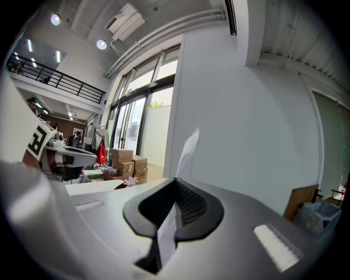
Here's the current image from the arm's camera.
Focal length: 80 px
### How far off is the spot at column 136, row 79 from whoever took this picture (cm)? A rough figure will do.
265

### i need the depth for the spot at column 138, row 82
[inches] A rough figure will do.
98

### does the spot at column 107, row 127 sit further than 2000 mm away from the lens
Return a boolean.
true

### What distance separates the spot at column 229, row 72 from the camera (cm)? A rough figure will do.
86

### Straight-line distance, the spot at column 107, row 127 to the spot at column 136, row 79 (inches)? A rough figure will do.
93

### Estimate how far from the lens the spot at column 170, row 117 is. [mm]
1161

